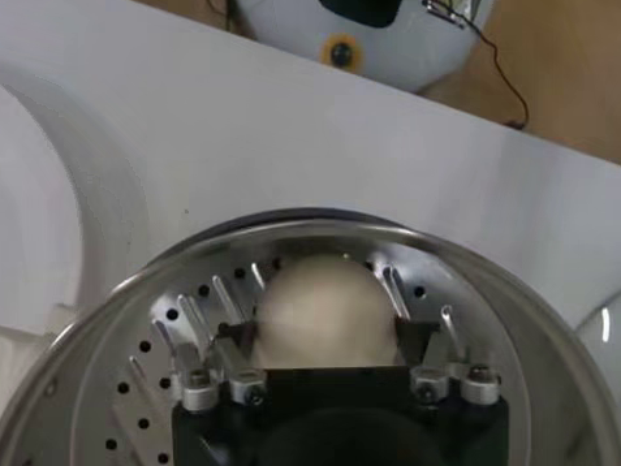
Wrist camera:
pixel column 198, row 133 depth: 38.5 cm
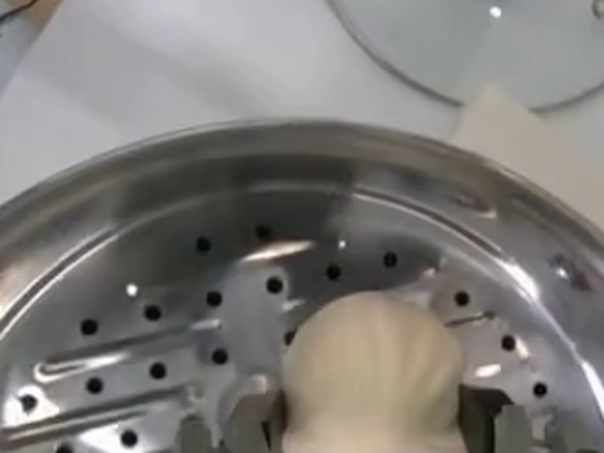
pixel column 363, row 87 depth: 41.9 cm
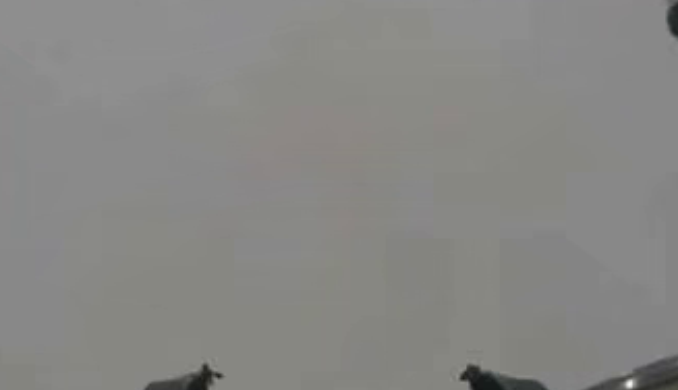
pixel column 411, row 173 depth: 69.8 cm
